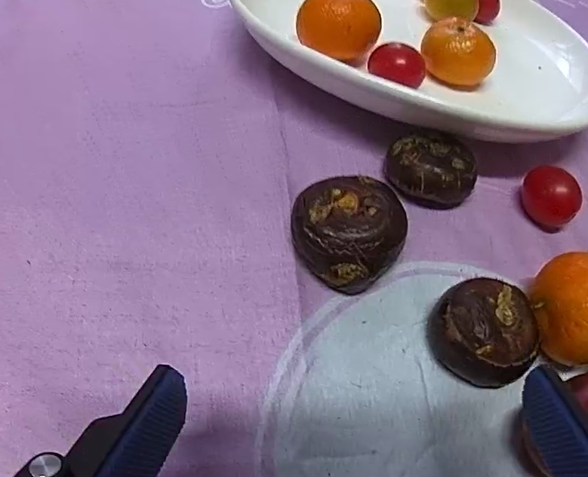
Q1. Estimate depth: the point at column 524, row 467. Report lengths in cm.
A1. Approx. 13.6 cm

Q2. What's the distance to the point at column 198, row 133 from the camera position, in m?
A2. Approx. 0.215 m

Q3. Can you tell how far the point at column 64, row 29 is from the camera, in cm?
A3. Approx. 26.3 cm

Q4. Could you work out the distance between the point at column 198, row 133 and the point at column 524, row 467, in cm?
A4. Approx. 19.9 cm

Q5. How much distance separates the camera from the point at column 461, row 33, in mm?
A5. Approx. 226 mm

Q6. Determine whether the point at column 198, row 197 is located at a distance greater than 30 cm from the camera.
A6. No

